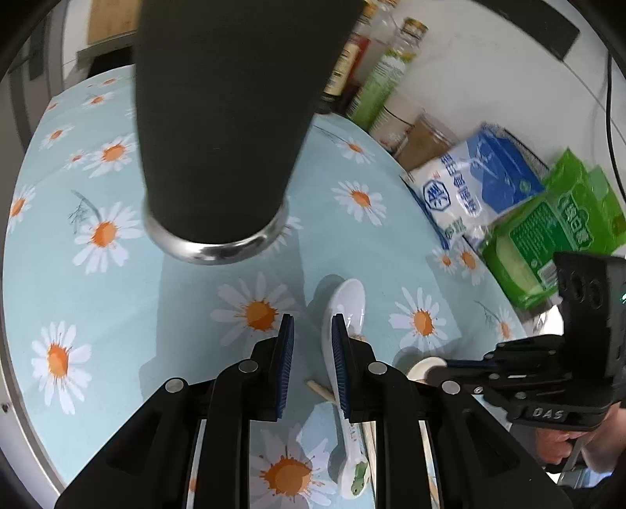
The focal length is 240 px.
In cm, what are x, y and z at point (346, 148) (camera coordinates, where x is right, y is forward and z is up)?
(4.1, 28.0, 14.2)

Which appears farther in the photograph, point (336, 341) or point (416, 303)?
point (416, 303)

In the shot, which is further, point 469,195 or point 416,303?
point 469,195

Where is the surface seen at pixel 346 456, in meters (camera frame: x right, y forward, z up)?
(0.020, 0.113, -0.121)

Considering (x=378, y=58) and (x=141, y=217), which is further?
(x=378, y=58)

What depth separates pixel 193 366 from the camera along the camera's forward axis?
0.115 m

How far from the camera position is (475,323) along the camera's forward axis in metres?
0.209

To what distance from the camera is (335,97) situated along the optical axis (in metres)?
0.302

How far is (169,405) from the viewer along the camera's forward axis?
5.5cm

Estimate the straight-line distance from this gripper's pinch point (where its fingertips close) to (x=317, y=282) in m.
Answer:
0.045

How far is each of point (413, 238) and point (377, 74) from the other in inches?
9.53

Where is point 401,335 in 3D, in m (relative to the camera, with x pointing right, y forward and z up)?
(0.067, 0.172, -0.056)

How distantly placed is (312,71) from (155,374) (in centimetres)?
16.8

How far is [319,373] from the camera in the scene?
0.453 ft

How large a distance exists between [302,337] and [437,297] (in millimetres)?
137

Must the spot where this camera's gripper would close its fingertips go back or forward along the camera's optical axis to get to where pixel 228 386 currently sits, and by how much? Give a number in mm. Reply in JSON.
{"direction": "back", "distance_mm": 63}

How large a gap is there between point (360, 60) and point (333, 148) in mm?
165

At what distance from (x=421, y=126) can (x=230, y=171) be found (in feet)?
0.878

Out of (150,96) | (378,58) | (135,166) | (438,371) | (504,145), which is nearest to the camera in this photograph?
(150,96)

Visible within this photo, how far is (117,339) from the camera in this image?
10.3cm

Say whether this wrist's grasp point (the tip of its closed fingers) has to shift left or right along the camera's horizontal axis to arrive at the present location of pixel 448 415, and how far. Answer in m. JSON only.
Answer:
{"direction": "right", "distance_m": 0.039}

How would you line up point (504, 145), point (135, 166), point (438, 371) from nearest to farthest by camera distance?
point (438, 371), point (135, 166), point (504, 145)

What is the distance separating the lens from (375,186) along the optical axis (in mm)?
258

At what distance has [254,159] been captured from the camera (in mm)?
105

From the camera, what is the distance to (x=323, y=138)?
275 millimetres

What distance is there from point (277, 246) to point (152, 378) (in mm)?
123

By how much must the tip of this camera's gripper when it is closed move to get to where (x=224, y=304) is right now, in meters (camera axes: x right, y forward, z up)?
(-0.055, 0.010, 0.009)
